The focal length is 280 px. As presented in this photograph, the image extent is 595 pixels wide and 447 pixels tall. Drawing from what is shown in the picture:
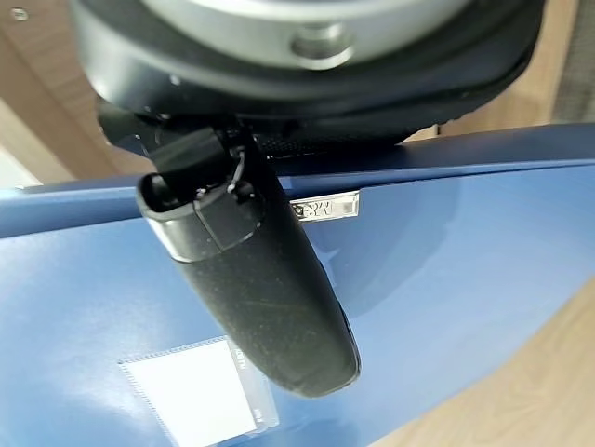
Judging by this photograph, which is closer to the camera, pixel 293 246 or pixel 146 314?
pixel 293 246

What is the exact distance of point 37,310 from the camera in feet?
0.336

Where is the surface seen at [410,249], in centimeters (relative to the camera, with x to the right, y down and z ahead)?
(4.6, 0.7, 11.4)

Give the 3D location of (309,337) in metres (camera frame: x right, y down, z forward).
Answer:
(0.003, 0.025, 0.067)

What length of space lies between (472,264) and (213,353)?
5.08 inches

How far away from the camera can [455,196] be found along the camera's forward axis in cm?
10.6

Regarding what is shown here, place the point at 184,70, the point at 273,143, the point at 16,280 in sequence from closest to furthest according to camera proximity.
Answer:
the point at 184,70 < the point at 273,143 < the point at 16,280

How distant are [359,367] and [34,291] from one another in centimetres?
11.2

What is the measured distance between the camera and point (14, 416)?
126 mm

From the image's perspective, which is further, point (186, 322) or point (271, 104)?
point (186, 322)

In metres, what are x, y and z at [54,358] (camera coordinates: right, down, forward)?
(-0.099, 0.052, 0.115)

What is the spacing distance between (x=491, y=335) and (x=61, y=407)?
23.3 centimetres

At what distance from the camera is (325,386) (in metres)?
0.074

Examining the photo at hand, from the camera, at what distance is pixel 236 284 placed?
0.059 metres

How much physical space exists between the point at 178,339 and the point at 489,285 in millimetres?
153

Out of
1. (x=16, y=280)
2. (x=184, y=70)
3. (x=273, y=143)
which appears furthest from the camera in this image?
(x=16, y=280)

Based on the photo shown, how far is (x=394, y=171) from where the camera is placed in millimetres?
94

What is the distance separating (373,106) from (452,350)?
0.568ft

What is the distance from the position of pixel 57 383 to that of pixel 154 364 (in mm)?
41

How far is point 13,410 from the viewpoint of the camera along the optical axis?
0.124 metres

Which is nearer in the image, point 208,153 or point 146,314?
point 208,153

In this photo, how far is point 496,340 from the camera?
176 mm

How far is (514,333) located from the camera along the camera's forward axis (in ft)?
0.570
